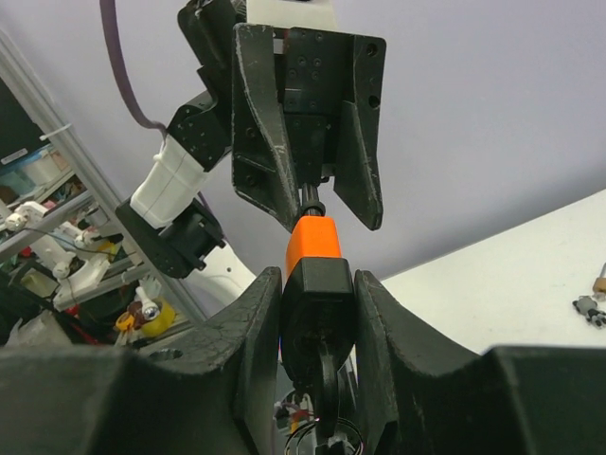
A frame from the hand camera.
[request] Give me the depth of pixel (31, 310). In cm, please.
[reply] 230.4 centimeters.
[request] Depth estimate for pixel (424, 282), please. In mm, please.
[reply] 827 millimeters.
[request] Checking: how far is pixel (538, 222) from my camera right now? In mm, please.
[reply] 828 millimeters.
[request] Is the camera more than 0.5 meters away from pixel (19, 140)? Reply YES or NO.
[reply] YES.
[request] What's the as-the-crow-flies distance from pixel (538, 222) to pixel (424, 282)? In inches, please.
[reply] 10.7 inches.
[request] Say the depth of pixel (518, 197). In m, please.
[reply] 0.862 meters.
